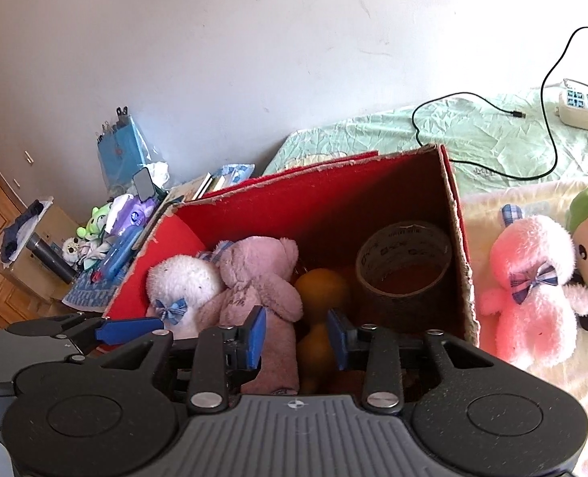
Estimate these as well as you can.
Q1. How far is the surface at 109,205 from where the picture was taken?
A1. The depth is 0.889 m.

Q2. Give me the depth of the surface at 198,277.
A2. Roughly 0.258 m.

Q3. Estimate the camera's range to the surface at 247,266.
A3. Roughly 0.244 m.

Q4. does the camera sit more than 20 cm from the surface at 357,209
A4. Yes.

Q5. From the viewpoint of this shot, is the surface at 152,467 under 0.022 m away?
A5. No.

